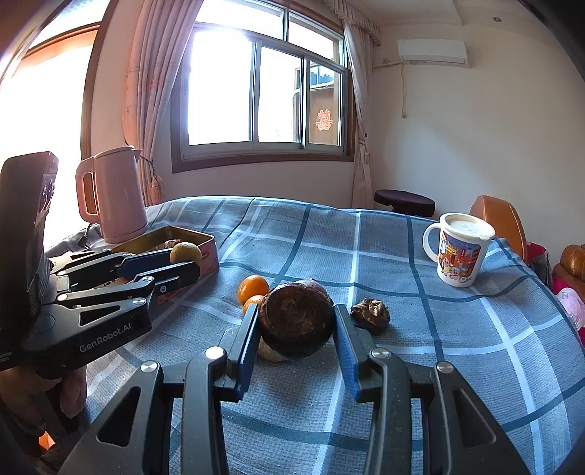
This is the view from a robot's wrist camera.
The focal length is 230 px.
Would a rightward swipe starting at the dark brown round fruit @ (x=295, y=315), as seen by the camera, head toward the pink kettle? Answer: no
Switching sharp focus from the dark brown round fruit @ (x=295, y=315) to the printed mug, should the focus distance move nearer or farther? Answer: farther
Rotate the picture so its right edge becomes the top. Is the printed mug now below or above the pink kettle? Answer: above
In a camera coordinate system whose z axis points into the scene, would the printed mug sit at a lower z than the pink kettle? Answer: yes
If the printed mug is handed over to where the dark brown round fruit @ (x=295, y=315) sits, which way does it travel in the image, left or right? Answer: left
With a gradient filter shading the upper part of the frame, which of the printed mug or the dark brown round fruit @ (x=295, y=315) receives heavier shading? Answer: the printed mug
